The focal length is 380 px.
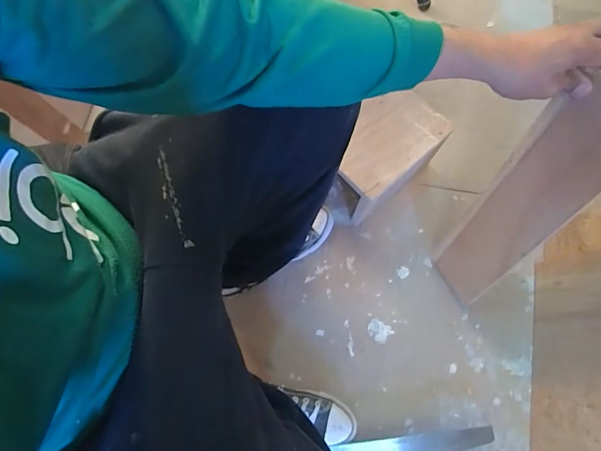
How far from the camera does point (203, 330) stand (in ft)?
1.24

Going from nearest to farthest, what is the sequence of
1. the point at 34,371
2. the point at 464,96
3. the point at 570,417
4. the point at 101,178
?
the point at 34,371, the point at 101,178, the point at 570,417, the point at 464,96

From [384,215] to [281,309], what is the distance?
0.30 m

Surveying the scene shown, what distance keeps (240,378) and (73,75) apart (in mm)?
277

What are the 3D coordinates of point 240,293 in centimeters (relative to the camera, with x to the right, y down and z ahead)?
(-11.8, 13.4, 75.8)

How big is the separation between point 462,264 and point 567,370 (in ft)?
0.81

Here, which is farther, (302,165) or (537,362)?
(537,362)

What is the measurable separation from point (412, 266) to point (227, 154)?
1.694ft

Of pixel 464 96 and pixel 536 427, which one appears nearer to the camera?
pixel 536 427

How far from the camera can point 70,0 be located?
0.752 feet

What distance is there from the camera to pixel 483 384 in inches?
28.52

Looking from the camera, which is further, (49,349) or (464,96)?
(464,96)

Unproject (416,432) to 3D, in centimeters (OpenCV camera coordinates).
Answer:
(21.3, 37.9, 69.6)

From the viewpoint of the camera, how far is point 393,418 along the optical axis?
0.71m

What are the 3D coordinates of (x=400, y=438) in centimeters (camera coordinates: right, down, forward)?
(18.0, 38.2, 68.0)

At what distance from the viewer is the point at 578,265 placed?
674 millimetres

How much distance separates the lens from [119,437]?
0.34 meters

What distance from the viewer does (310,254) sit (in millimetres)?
807

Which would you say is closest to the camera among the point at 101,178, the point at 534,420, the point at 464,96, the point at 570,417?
the point at 101,178

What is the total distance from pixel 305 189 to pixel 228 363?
23.7cm

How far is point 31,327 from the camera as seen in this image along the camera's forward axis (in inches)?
10.44

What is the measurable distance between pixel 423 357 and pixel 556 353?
0.23 meters

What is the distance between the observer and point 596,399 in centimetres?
58.3
